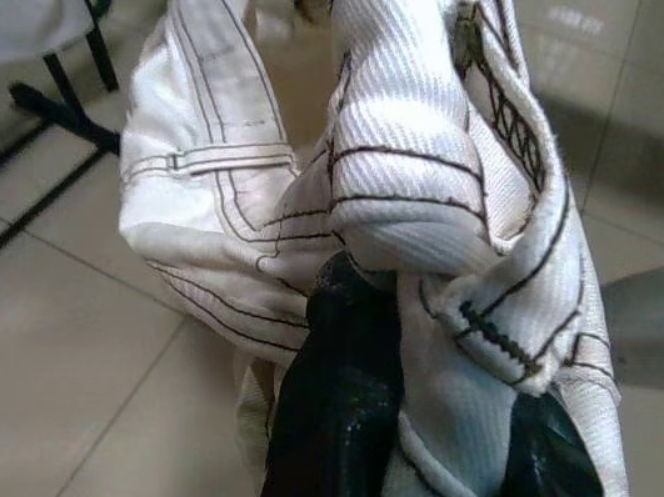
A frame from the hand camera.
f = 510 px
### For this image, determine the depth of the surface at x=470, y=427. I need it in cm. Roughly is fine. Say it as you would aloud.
Six centimetres

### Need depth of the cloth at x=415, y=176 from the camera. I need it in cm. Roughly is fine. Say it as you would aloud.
Six centimetres

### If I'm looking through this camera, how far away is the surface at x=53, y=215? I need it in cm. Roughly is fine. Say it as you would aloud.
Ninety-three centimetres

